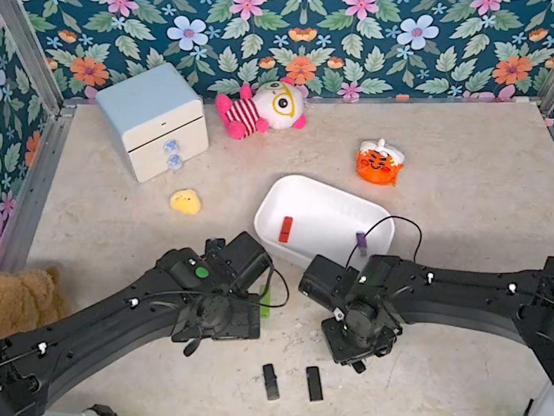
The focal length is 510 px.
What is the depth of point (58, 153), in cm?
115.2
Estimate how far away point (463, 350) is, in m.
0.868
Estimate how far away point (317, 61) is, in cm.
118.1
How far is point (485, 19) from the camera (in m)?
1.101
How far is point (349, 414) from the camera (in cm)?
80.4
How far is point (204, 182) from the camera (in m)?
1.086
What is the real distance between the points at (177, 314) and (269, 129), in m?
0.644
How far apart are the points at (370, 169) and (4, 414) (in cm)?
78.5
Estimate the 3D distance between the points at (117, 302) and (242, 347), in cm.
40.6
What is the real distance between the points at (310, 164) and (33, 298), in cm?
59.6
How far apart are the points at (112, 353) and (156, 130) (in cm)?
54.6
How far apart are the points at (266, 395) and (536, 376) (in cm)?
44.5
